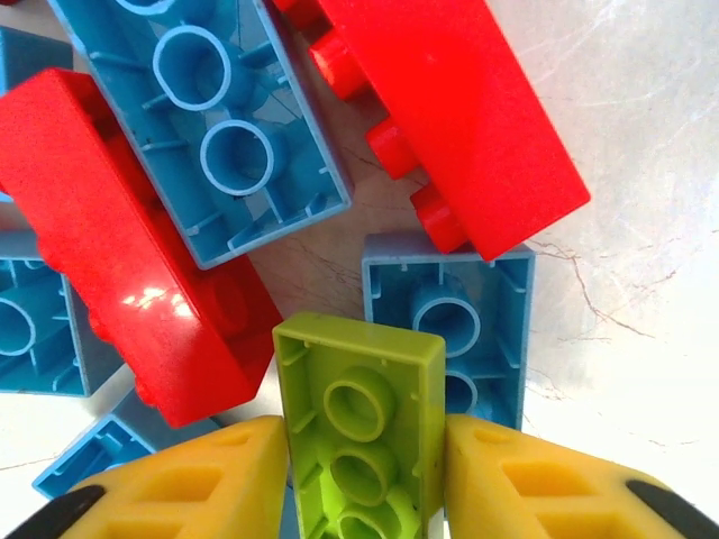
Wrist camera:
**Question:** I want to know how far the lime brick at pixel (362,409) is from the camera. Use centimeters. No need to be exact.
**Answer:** approx. 9 cm

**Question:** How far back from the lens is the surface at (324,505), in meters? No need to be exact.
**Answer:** approx. 0.10 m

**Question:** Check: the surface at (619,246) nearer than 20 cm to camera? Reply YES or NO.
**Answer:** YES

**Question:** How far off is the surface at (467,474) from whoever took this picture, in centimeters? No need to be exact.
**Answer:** approx. 7 cm

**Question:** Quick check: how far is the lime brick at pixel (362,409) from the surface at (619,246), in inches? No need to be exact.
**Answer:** approx. 3 in

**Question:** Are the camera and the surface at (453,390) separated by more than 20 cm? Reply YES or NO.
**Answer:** NO

